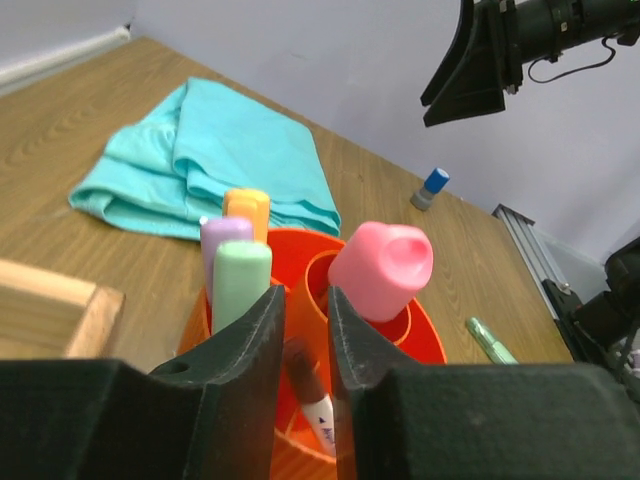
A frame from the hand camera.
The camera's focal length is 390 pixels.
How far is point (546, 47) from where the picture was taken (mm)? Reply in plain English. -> The range from the camera to point (546, 47) is 376 millimetres.
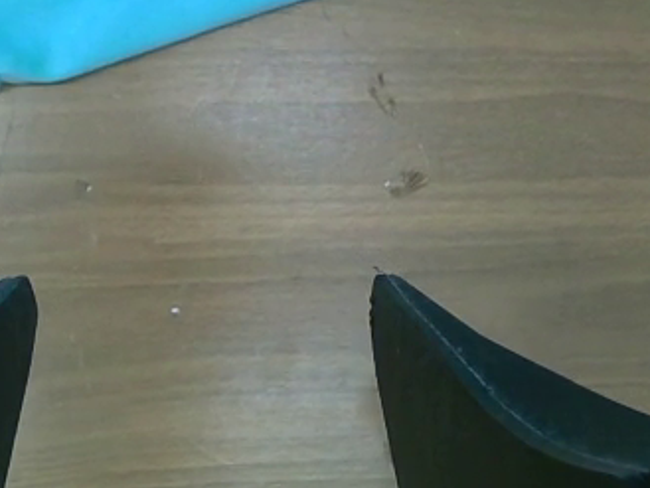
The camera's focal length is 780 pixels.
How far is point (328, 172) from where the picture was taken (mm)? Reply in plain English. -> The range from the camera to point (328, 172) is 302 millimetres.
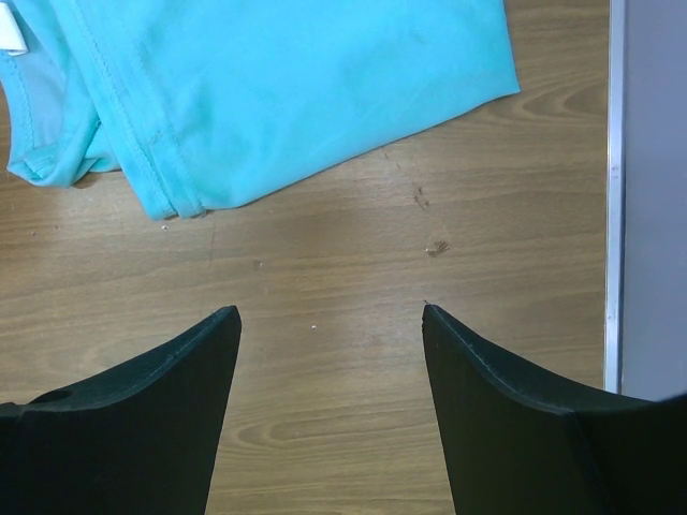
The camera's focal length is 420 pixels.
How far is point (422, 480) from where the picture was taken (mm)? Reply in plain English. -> The range from the camera to point (422, 480) is 318 millimetres.
